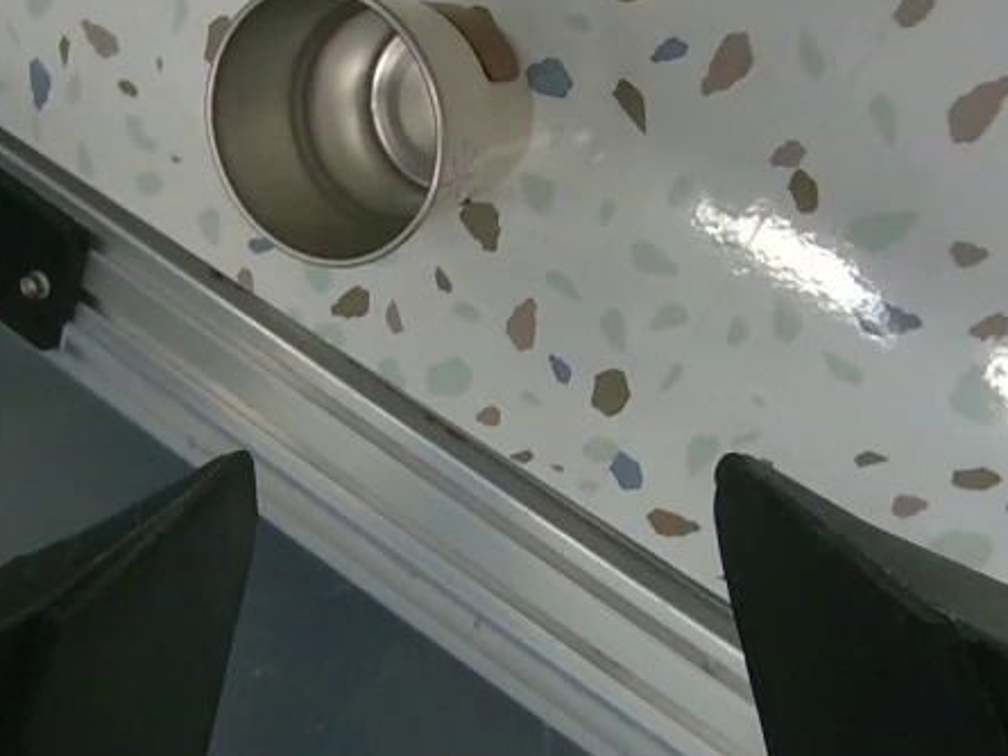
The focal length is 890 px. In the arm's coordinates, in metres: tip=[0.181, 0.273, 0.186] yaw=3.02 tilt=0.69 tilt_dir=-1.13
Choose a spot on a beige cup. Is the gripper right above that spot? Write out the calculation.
Beige cup: pixel (365, 109)
Where the gripper would land: (697, 276)
Offset right in the picture ≈ -0.121 m
Offset up in the picture ≈ 0.053 m
Picture right, in the arm's axes = (cos(yaw), sin(yaw)) = (cos(3.02), sin(3.02)) = (-0.993, 0.121)
Picture up, in the arm's axes = (-sin(yaw), cos(yaw)) = (-0.121, -0.993)
Move = offset right * picture right + offset up * picture up = -0.121 * (-0.993, 0.121) + 0.053 * (-0.121, -0.993) = (0.114, -0.067) m
Goal = tip + move = (0.181, 0.273) + (0.114, -0.067) = (0.295, 0.206) m
Distance to move = sqrt(0.114^2 + (-0.067)^2) = 0.132 m
Lined up (within 0.02 m)? 0.132 >= 0.02, so no
